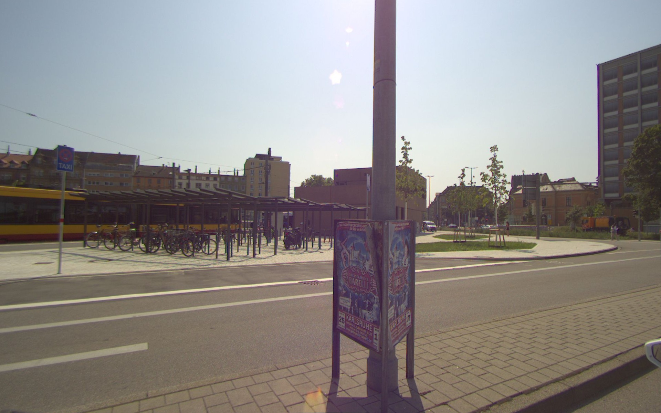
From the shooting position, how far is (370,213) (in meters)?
2.64

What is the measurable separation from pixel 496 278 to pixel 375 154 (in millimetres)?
7183

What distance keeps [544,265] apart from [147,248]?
52.7ft

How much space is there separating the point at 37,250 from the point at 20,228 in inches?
317

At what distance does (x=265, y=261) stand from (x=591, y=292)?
8.82m

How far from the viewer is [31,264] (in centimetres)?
1084

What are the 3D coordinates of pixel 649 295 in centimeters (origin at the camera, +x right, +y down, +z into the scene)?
(550, 144, 590)

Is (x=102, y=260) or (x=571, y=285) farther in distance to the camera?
(x=102, y=260)

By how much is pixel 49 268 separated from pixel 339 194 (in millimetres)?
23915

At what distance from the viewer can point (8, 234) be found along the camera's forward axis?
19.4 meters

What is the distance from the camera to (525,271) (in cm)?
979

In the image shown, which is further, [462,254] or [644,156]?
[644,156]

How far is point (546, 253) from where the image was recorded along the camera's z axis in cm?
1418

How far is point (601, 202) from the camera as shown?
7633 centimetres

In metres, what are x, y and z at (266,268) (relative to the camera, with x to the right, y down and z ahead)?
(-1.90, 1.66, 9.79)

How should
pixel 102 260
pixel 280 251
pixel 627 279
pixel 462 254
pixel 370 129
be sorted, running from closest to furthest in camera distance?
pixel 370 129 < pixel 627 279 < pixel 102 260 < pixel 462 254 < pixel 280 251

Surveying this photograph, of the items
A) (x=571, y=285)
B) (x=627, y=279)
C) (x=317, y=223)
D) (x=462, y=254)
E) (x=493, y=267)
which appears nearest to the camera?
(x=571, y=285)

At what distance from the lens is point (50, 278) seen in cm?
797

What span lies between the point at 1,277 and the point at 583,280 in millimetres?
13693

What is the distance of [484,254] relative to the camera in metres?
13.3

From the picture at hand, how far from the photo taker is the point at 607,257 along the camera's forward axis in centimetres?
1327

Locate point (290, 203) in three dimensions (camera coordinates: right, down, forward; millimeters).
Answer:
(-2275, -291, 18158)

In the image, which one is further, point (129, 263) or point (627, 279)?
point (129, 263)
